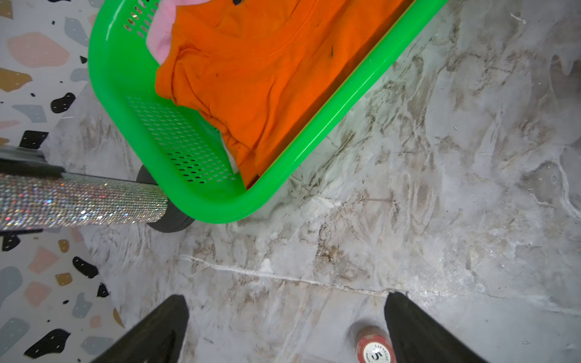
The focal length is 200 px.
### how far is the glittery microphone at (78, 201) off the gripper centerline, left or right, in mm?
Left by 153 mm.

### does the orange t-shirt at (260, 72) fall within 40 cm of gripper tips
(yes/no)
Yes.

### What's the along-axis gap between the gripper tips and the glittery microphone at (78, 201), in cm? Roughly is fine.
7 cm.

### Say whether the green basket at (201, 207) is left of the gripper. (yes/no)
Yes.

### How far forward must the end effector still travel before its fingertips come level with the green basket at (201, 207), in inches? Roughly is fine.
3 in.

